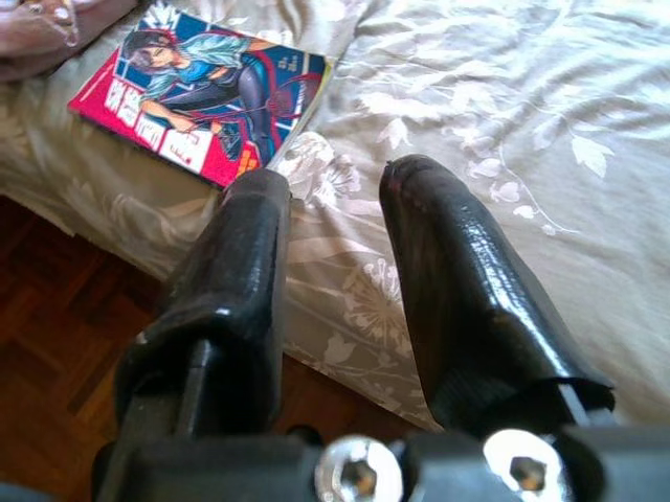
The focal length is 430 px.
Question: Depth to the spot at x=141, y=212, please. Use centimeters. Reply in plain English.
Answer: The spot at x=141, y=212 lies at roughly 40.2 cm from the camera.

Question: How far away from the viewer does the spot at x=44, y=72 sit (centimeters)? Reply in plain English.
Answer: The z-distance from the camera to the spot at x=44, y=72 is 43.7 cm.

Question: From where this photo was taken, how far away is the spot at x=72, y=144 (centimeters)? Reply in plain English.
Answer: Relative to the camera, the spot at x=72, y=144 sits at a depth of 41.7 cm.

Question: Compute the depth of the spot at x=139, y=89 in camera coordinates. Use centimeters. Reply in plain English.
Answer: In this image, the depth of the spot at x=139, y=89 is roughly 40.9 cm.

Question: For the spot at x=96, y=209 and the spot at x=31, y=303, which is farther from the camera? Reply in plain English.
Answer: Between the spot at x=96, y=209 and the spot at x=31, y=303, the more distant from the lens is the spot at x=31, y=303.

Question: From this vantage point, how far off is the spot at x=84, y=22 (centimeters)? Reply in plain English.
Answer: Relative to the camera, the spot at x=84, y=22 sits at a depth of 42.6 cm.

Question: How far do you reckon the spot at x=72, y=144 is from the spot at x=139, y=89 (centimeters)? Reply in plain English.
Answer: A straight line from the spot at x=72, y=144 to the spot at x=139, y=89 would be 8.8 cm long.

